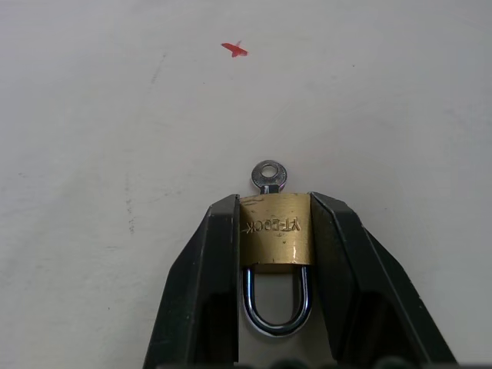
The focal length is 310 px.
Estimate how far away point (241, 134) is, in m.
0.124
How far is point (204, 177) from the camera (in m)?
0.114
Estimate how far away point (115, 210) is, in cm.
10.9
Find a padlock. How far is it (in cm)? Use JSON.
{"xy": [275, 245], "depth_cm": 9.1}
